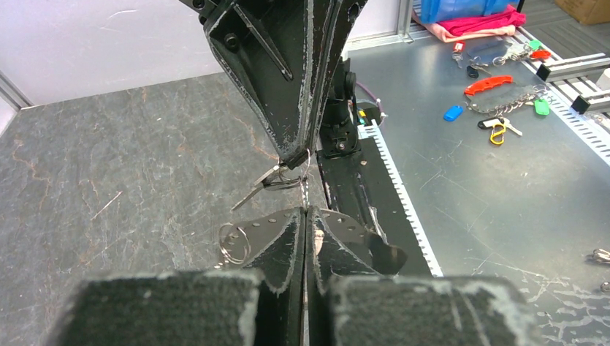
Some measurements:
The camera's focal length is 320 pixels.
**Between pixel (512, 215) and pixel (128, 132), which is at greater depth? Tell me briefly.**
I'd go with pixel (128, 132).

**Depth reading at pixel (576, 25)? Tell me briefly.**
2.202 m, roughly.

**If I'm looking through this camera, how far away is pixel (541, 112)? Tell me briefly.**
Its depth is about 0.593 m.

